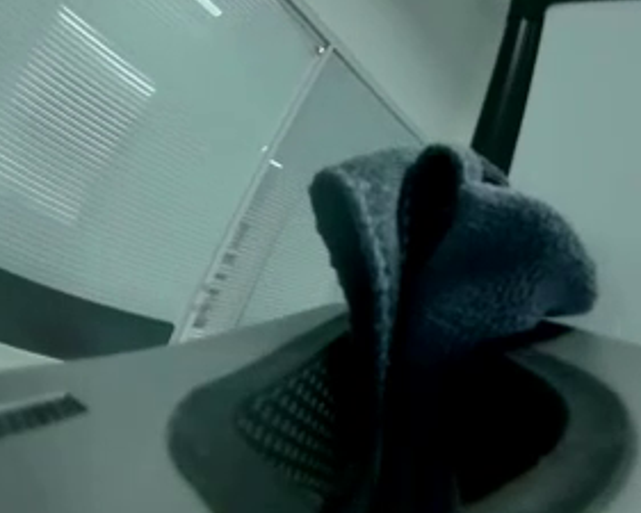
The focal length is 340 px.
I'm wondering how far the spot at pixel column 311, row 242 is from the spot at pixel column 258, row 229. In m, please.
0.31 m

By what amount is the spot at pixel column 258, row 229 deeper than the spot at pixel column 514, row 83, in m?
1.46 m

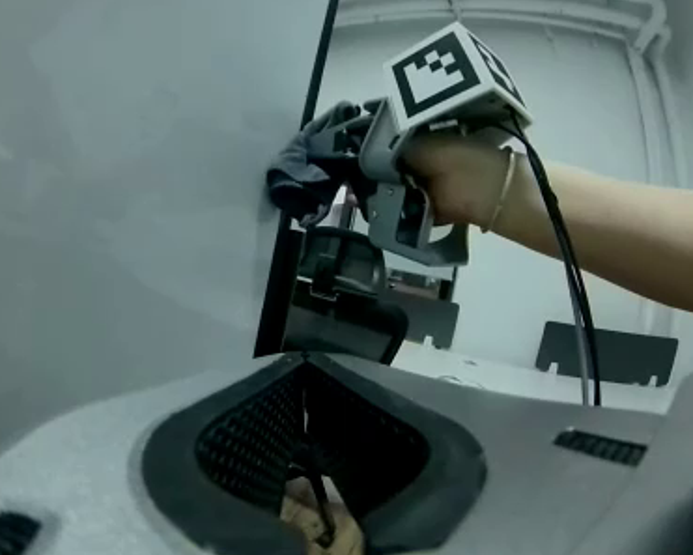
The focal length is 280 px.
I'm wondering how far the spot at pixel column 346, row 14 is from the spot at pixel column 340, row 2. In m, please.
0.09 m

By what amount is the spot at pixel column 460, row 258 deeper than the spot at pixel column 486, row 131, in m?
0.04 m

